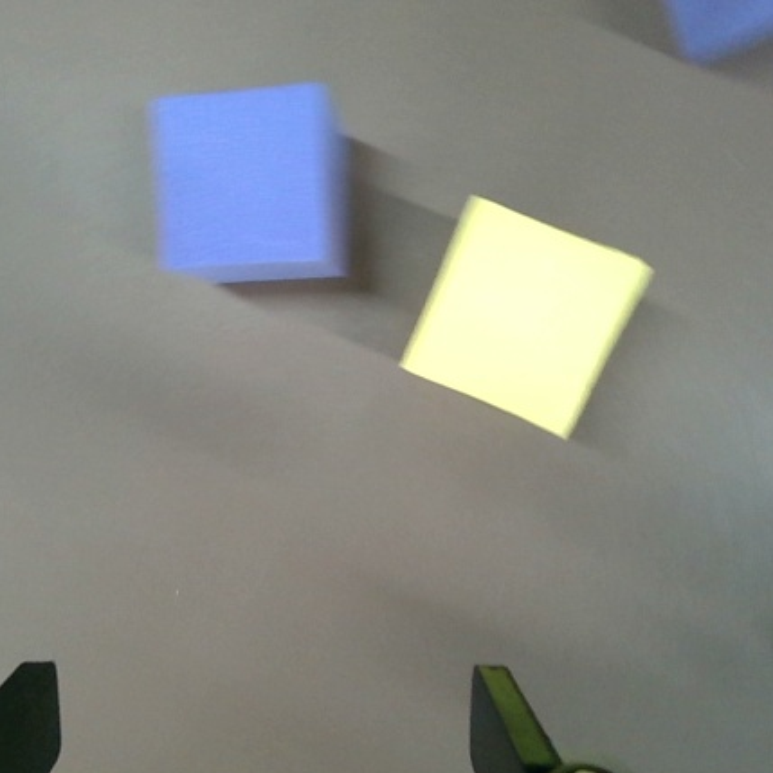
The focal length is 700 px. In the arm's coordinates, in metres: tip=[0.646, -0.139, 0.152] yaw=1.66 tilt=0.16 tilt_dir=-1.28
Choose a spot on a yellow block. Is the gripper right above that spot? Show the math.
Yellow block: at (528, 307)
Going straight down, the gripper lands at: (340, 534)
Error right in the picture ~ 0.072 m
Error up in the picture ~ 0.096 m
Picture right, in the arm's axes = (cos(yaw), sin(yaw)) = (cos(1.66), sin(1.66)) = (-0.089, 0.996)
Picture up, in the arm's axes = (-sin(yaw), cos(yaw)) = (-0.996, -0.089)
Move = error right * picture right + error up * picture up = 0.072 * (-0.089, 0.996) + 0.096 * (-0.996, -0.089) = (-0.102, 0.063) m
Goal = tip + move = (0.646, -0.139) + (-0.102, 0.063) = (0.544, -0.076) m
Length of the move = sqrt((-0.102)**2 + 0.063**2) = 0.120 m
Lined up (within 0.02 m)? 0.120 >= 0.02, so no
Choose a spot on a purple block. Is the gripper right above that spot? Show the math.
Purple block: at (249, 161)
Going straight down, the gripper lands at: (340, 534)
Error right in the picture ~ -0.023 m
Error up in the picture ~ 0.149 m
Picture right, in the arm's axes = (cos(yaw), sin(yaw)) = (cos(1.66), sin(1.66)) = (-0.089, 0.996)
Picture up, in the arm's axes = (-sin(yaw), cos(yaw)) = (-0.996, -0.089)
Move = error right * picture right + error up * picture up = -0.023 * (-0.089, 0.996) + 0.149 * (-0.996, -0.089) = (-0.146, -0.036) m
Goal = tip + move = (0.646, -0.139) + (-0.146, -0.036) = (0.500, -0.175) m
Length of the move = sqrt((-0.146)**2 + (-0.036)**2) = 0.150 m
Lined up (within 0.02 m)? 0.150 >= 0.02, so no
